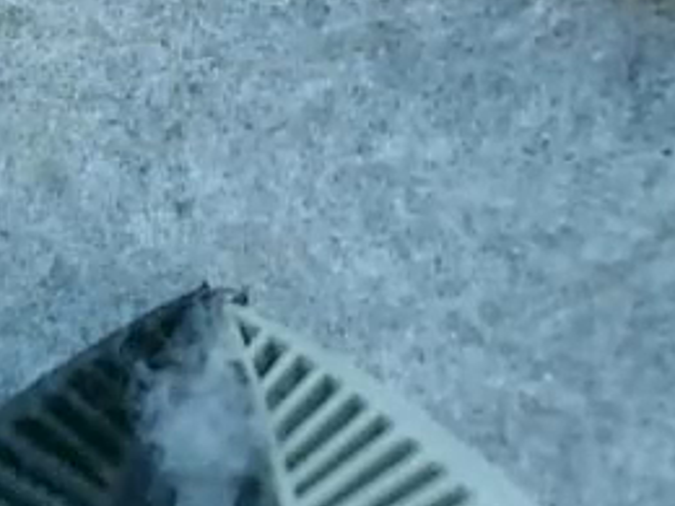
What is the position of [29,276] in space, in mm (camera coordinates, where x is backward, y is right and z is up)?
(-147, -39, -3)

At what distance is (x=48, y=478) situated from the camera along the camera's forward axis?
100 mm

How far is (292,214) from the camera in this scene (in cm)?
14.0

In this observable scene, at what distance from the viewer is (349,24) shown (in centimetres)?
13.8

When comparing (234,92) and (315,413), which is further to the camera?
(234,92)

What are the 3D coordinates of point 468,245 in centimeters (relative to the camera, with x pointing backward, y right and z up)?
(-13.5, 1.5, 0.1)

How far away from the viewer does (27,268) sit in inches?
5.80

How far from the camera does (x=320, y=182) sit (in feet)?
0.456

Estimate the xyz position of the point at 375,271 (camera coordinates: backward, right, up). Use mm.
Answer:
(-138, 4, -2)

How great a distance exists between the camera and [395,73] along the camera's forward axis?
0.449ft

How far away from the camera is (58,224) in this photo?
0.481ft

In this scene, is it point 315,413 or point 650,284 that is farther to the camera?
point 650,284

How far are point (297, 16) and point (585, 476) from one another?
0.062m

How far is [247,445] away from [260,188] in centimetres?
4.0

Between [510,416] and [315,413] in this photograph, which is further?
[510,416]

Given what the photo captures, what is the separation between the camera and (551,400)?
0.134 m

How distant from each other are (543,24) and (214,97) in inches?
1.58

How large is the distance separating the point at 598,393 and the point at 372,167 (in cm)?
3.5

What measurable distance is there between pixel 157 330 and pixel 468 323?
0.037 m

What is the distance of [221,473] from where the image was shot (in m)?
0.110

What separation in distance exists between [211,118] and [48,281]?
0.097 feet
